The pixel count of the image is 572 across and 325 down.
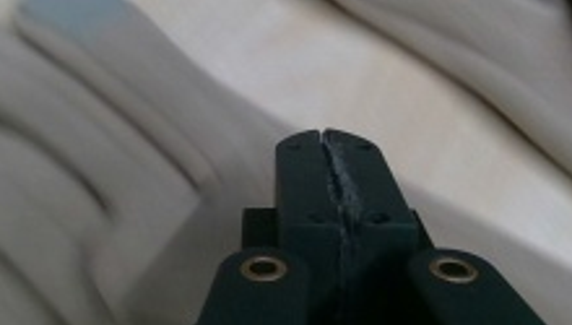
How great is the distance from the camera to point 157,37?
0.15m

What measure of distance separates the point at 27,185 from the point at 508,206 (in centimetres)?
11.9

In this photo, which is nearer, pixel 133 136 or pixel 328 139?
pixel 328 139

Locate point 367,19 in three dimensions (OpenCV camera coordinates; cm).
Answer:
(2.4, -4.2, 16.4)

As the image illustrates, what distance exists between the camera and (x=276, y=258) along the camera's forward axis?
0.242 feet

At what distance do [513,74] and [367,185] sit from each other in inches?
3.56

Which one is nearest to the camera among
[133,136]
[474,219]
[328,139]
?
[328,139]

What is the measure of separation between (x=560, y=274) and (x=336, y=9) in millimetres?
95

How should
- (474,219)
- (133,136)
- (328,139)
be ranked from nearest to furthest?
(328,139) < (133,136) < (474,219)

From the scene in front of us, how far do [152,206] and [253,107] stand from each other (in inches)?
1.70

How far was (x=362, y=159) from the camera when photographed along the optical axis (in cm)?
9.5

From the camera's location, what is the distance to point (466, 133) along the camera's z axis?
159mm

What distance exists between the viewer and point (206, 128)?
132mm

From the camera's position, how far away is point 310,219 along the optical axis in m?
0.08

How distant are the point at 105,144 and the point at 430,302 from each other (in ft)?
0.27

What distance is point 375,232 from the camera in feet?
0.26

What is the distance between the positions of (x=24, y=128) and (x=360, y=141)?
0.07 metres

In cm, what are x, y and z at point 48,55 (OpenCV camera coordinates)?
(-5.9, -2.6, 13.7)

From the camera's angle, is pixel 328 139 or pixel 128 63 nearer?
pixel 328 139

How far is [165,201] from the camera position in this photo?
0.384 ft

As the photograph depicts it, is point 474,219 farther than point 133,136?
Yes

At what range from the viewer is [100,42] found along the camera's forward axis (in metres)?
0.14

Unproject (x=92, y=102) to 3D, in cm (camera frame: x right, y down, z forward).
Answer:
(-4.5, -1.4, 12.8)
